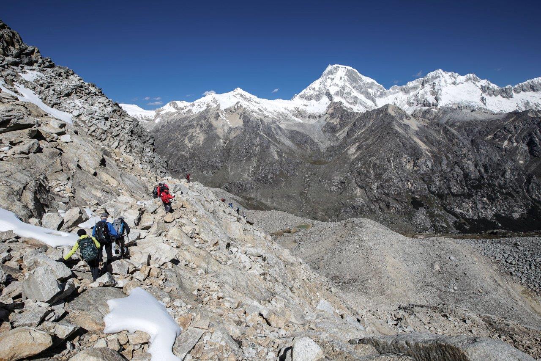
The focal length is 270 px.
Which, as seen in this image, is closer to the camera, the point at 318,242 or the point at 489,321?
the point at 489,321

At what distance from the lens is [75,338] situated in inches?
295

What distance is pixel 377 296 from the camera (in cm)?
3575

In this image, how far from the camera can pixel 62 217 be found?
1309cm

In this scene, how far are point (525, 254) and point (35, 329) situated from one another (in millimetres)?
64448

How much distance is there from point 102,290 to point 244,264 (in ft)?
33.4

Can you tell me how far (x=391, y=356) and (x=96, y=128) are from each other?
29.8m

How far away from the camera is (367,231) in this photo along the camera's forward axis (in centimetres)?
4966

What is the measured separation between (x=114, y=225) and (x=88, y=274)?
2.71m

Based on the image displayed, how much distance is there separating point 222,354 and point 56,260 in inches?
280

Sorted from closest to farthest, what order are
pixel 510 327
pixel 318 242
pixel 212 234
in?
pixel 212 234, pixel 510 327, pixel 318 242

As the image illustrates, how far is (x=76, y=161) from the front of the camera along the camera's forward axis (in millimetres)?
18953

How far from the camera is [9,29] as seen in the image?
2798cm

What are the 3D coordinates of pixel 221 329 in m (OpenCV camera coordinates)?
(-1.83, 5.59, 9.99)

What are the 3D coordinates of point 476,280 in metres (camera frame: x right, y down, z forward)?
(31.40, 15.26, 40.62)

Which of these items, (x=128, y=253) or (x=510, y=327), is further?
(x=510, y=327)

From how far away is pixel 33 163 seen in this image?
16.2 metres

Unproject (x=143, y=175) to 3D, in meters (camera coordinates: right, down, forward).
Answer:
(-12.37, -0.49, 25.97)

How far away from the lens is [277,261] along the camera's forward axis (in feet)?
73.7

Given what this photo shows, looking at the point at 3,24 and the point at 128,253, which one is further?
the point at 3,24

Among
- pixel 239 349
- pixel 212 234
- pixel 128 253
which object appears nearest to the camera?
pixel 239 349

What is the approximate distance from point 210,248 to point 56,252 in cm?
891

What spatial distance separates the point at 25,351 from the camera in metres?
6.16
